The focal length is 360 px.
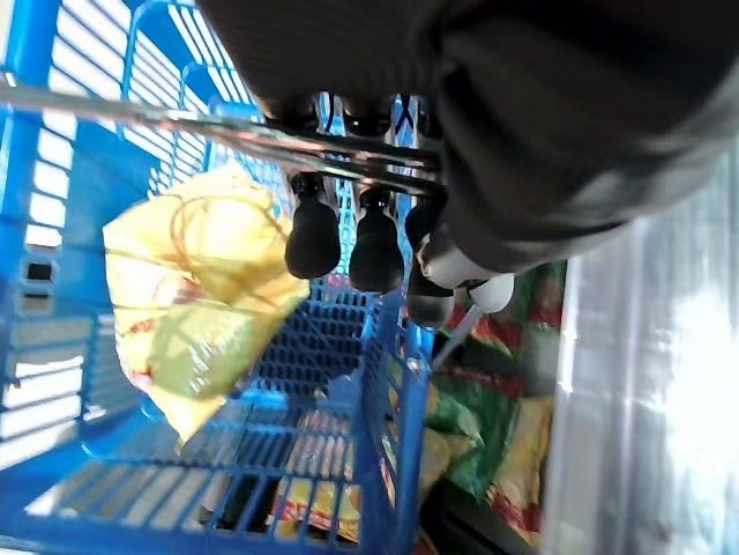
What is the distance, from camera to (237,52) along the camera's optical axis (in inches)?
2.52

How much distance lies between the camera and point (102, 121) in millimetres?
264

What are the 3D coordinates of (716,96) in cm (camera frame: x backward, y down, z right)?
(-3.8, -2.2, 3.6)

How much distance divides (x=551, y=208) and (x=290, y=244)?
8.5cm

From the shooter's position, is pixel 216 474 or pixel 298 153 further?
pixel 216 474

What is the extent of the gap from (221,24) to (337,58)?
0.019 meters

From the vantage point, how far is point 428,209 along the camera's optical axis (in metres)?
0.124

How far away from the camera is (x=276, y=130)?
0.328 feet

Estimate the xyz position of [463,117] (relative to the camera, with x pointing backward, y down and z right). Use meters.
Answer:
(-0.057, -0.029, 0.014)

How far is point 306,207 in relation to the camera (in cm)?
12.8

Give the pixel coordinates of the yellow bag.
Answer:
[191,290]

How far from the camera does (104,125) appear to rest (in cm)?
26.6

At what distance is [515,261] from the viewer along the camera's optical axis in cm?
7.6

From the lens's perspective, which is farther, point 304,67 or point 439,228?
point 439,228

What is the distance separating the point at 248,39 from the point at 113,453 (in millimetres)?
348

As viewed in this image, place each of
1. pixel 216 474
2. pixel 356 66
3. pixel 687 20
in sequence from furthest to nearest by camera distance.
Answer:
pixel 216 474 > pixel 356 66 > pixel 687 20

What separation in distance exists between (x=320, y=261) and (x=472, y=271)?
0.053 meters

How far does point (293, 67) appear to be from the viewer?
6.5cm
